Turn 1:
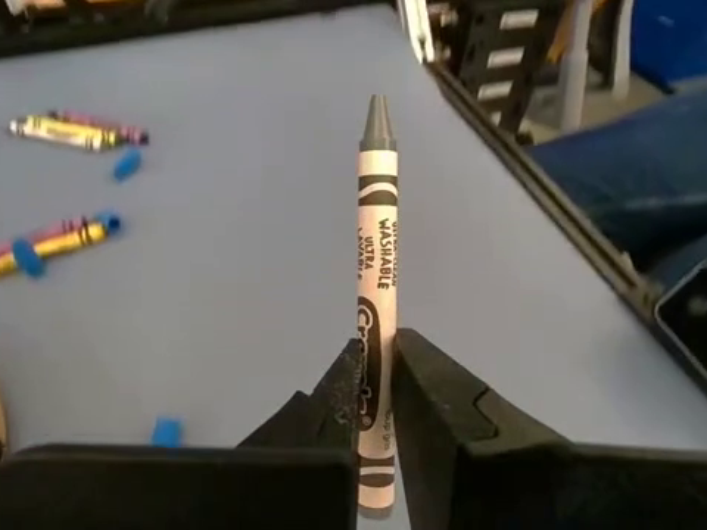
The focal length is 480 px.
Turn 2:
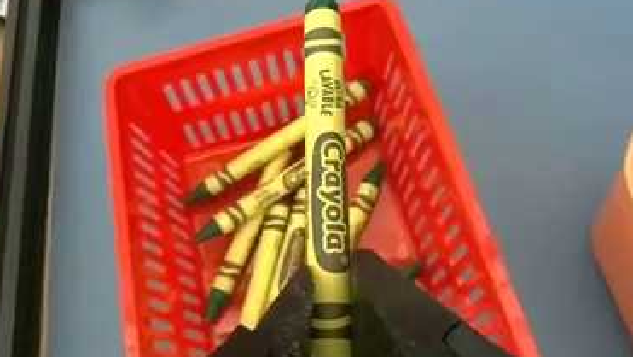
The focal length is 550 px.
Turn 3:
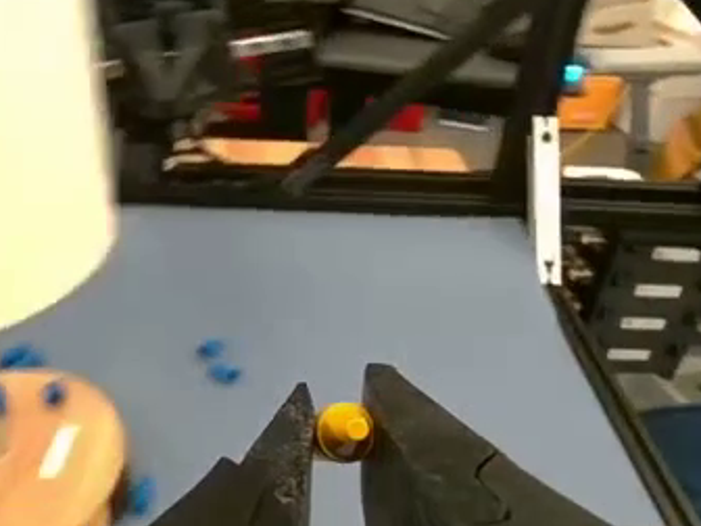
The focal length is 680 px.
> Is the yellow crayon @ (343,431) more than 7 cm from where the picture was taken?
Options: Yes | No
Yes
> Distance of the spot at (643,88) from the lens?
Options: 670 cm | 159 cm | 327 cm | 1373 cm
159 cm
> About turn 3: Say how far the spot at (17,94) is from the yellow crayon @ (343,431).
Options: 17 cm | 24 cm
17 cm
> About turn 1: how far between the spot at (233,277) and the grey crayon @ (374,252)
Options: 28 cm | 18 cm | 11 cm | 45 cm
18 cm
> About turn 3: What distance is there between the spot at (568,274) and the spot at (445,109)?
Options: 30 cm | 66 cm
30 cm
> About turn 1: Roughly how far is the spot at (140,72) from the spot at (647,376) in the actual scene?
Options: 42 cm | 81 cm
42 cm
